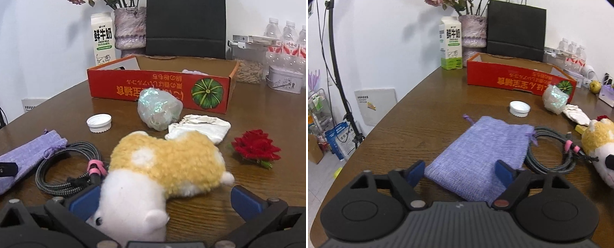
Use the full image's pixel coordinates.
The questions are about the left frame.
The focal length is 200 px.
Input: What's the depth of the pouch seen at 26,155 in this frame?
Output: It's 24.1 centimeters away.
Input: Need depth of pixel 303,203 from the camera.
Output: Looks like 15.3 centimeters.
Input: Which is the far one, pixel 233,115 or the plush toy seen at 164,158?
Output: Pixel 233,115 sits farther back.
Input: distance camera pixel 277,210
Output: Roughly 6.8 centimeters from the viewpoint.
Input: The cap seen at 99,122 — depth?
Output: About 31.0 centimeters.
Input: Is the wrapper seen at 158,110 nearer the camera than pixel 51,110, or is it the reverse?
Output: The nearer one is the wrapper seen at 158,110.
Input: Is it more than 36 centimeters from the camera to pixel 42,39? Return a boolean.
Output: True
